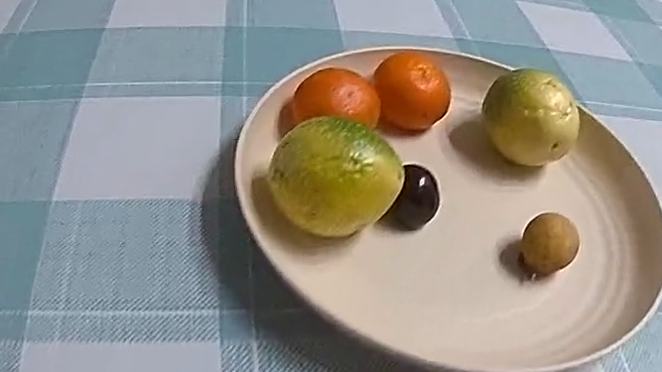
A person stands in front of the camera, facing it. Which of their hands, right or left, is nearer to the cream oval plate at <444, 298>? Left.
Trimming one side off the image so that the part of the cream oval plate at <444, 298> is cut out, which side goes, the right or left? Right.
